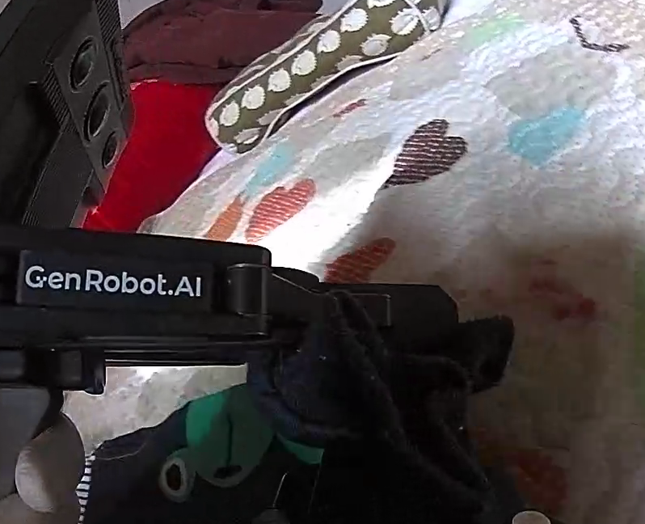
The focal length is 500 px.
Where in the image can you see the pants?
(386,428)

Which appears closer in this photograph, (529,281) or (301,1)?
(529,281)

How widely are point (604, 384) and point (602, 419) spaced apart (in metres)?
0.014

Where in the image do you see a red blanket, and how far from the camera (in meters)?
[160, 129], 0.893 meters

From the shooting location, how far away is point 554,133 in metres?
0.261

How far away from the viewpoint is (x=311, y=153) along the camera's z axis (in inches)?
20.33

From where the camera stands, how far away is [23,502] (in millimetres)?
96

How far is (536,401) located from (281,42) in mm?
919

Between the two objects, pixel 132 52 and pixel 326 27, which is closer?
pixel 326 27

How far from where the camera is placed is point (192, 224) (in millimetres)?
684

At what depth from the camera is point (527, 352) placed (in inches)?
7.11

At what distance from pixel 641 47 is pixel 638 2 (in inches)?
3.28

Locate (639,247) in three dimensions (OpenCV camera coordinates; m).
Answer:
(0.127, -0.008, 0.171)

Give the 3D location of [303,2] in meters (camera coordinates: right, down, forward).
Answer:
(-0.076, -0.747, 1.298)

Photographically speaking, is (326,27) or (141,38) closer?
(326,27)

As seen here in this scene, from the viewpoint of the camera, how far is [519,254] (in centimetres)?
21.9

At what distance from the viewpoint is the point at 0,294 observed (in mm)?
68

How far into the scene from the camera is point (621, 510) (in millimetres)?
114
